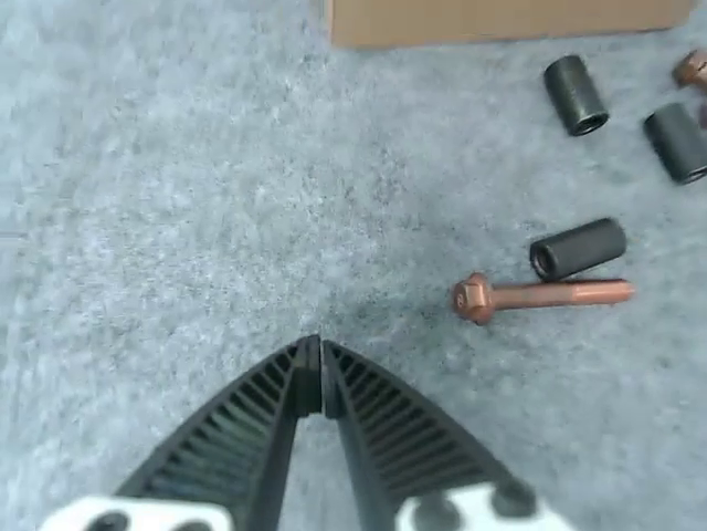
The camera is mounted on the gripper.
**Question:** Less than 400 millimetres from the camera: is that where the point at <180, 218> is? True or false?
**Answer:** True.

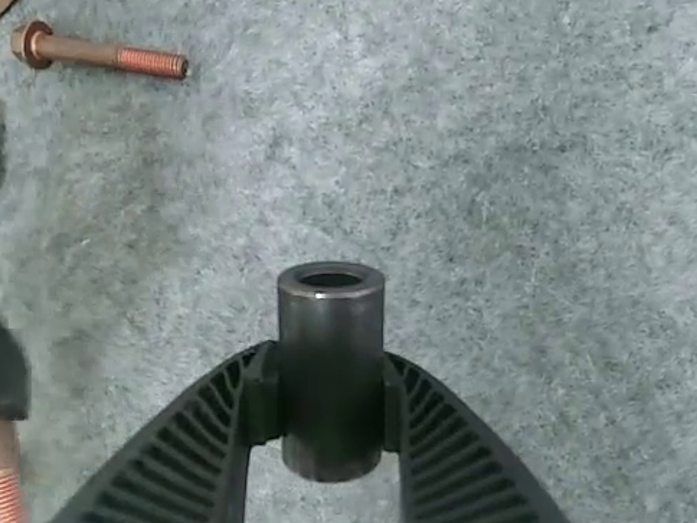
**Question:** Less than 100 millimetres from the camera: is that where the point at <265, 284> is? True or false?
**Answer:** False.

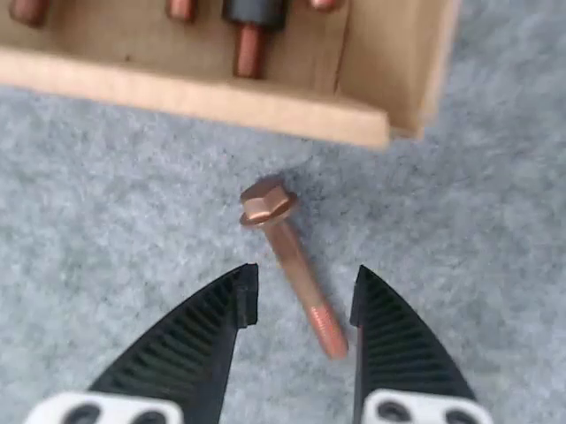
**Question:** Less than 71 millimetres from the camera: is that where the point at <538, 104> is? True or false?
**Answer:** False.

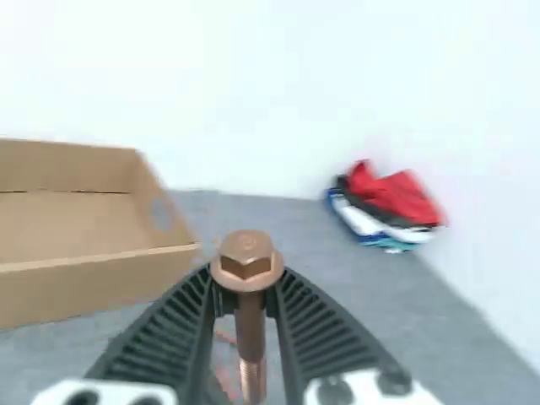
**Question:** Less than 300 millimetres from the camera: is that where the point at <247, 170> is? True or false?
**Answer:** False.

